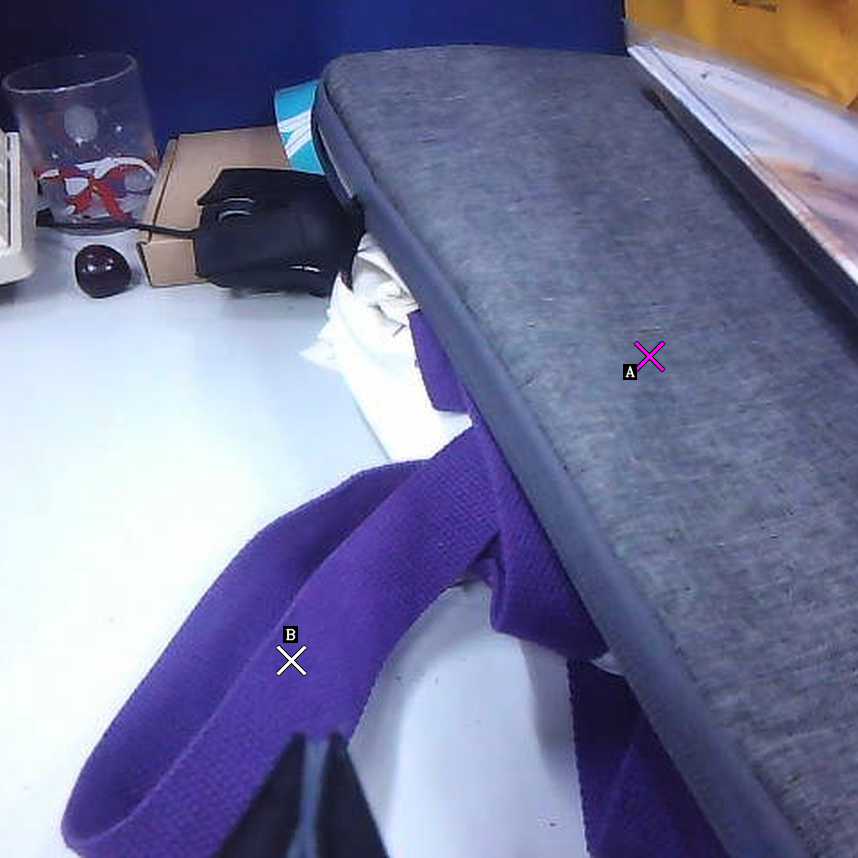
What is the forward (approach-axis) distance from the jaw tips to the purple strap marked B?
About 82 mm
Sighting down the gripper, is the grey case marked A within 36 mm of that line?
No
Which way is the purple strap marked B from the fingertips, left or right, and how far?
Left 18 mm
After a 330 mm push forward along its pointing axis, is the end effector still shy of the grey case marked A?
No
